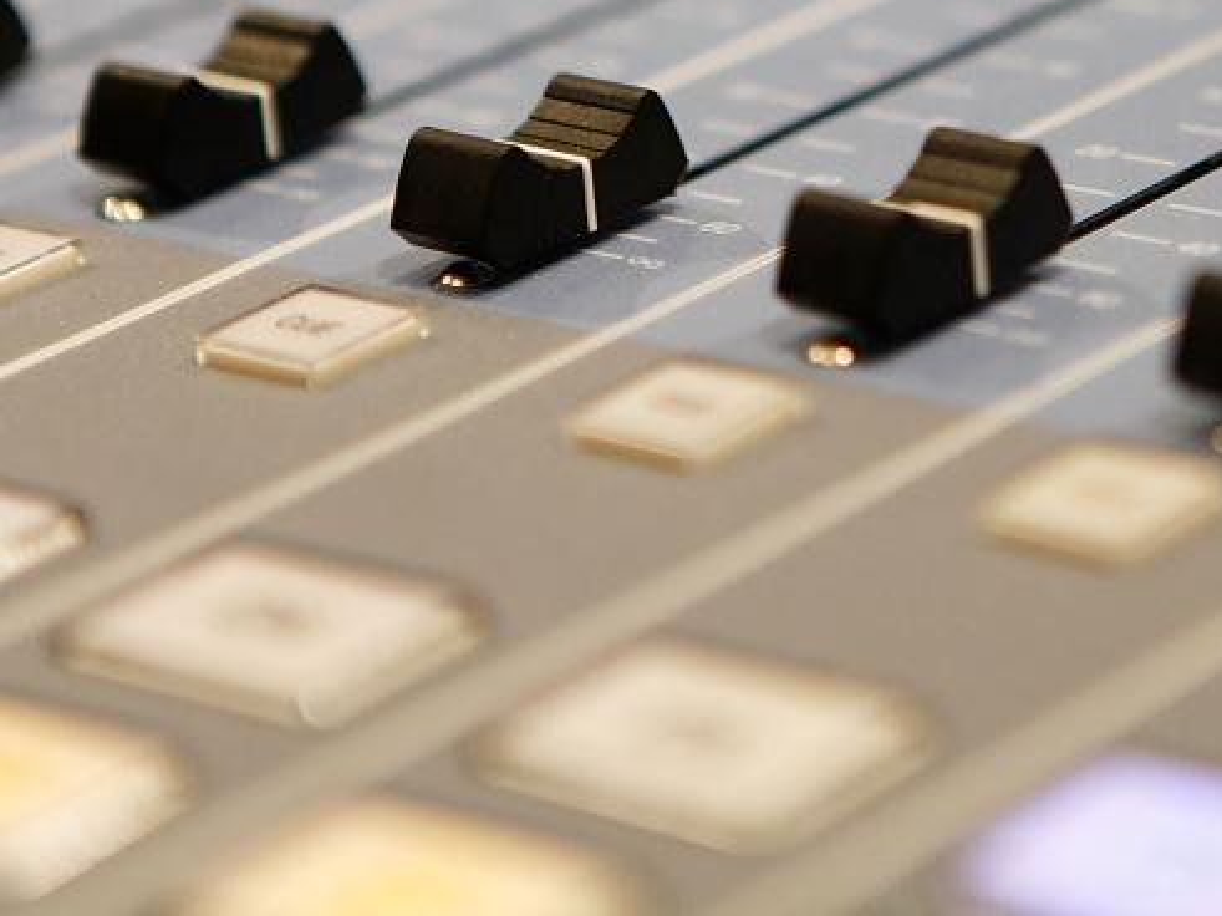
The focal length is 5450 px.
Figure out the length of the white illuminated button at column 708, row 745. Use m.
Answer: 0.028 m
